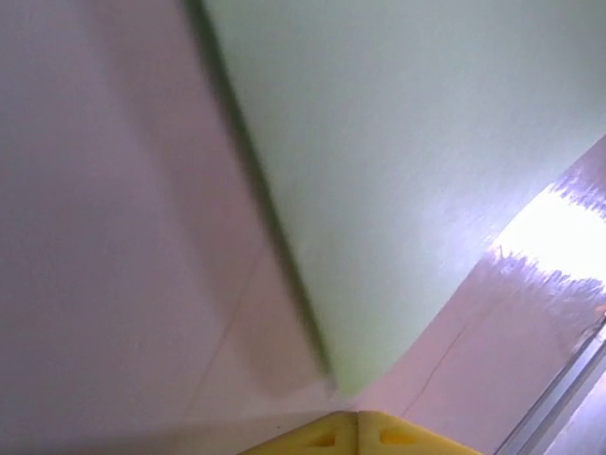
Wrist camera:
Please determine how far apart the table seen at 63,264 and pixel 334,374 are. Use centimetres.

4.9

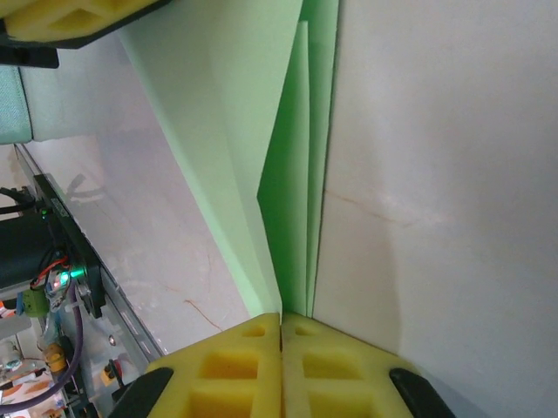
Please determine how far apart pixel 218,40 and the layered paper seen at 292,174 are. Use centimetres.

4.0

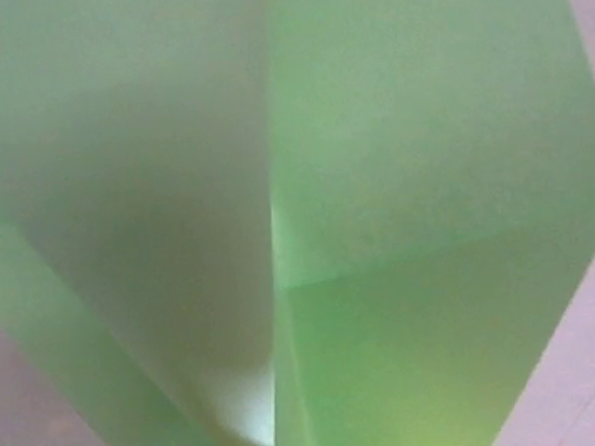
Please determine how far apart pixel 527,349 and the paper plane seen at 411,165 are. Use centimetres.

4.6

